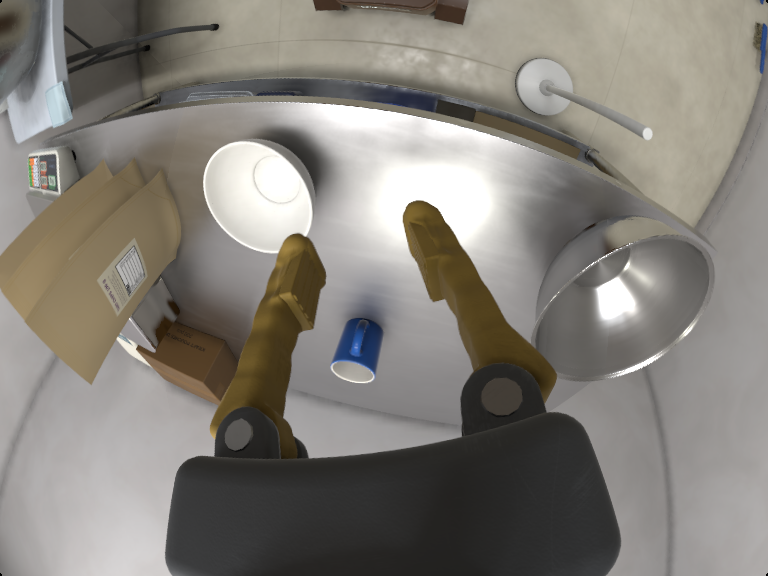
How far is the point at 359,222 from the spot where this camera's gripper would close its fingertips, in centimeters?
25.1

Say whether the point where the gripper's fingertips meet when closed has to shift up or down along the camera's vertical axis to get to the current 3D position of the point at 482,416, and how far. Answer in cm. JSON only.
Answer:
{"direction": "down", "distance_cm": 4.7}

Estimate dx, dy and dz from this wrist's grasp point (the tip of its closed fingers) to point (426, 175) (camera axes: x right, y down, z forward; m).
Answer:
(0.059, -0.109, 0.177)

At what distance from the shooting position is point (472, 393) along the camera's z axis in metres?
0.06

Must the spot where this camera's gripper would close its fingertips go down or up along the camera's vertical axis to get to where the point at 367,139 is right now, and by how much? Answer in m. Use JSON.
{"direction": "up", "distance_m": 0.145}

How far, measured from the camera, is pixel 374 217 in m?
0.36

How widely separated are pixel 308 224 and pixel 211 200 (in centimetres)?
14.1

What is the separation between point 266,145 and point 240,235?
0.14 meters

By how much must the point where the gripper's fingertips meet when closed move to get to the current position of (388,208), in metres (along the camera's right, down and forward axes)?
(0.016, -0.079, 0.218)

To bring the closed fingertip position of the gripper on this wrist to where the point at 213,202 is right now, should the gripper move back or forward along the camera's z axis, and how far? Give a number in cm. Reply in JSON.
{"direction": "forward", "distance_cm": 17.8}

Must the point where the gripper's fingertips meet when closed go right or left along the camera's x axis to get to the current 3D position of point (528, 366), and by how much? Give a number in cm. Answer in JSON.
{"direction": "right", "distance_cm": 4.4}

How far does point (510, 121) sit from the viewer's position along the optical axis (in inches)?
24.96

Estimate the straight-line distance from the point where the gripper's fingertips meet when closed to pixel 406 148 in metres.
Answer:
0.21

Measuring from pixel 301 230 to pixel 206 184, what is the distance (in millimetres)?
136

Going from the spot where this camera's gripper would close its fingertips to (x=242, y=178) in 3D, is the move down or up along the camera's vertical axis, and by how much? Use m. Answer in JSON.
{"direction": "up", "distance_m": 0.123}

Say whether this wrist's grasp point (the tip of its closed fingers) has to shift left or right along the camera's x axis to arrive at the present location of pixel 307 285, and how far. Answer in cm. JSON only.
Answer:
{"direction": "left", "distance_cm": 2.1}

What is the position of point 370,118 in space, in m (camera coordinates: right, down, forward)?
(-0.015, -0.182, 0.273)

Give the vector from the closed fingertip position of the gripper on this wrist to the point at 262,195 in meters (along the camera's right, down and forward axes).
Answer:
(-0.155, -0.106, 0.221)

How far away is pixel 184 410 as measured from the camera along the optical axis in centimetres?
74.4

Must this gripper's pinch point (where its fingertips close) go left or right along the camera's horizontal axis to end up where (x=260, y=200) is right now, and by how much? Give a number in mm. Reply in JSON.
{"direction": "left", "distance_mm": 158}
